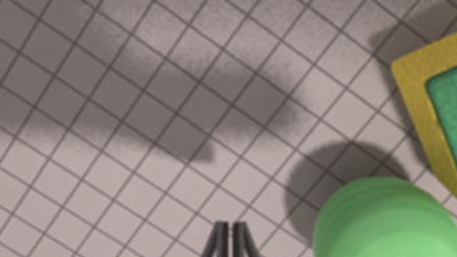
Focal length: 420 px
If I want the fingers aimed exactly at the ball, how do I shift them without going forward, in metres? Return JSON. Use signs: + is right and up.
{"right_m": 0.054, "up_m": -0.003}
